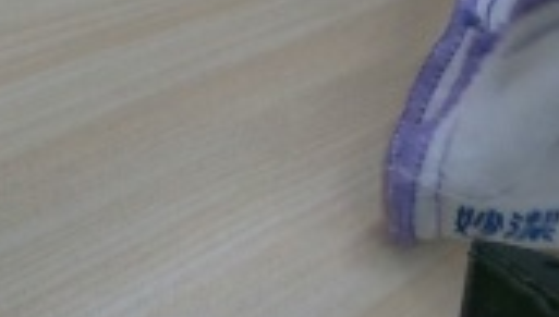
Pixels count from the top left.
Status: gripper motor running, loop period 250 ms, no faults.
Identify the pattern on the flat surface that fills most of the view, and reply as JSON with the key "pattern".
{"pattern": "wood grain"}
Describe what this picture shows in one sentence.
A pale cloth with a purple stitched edge and blue printed characters lies on a light wood-grain surface, with a dark object at the bottom right corner.
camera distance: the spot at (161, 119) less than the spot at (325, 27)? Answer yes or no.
yes
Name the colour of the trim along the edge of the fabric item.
Purple.
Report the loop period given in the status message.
The loop period is 250 ms.
